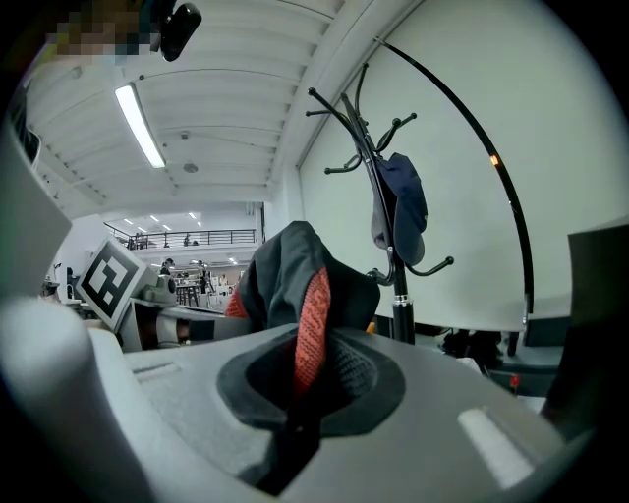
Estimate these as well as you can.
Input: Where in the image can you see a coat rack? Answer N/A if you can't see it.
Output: column 378, row 188
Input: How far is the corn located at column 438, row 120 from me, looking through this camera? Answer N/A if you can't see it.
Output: N/A
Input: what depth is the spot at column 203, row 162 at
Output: 1.789 m
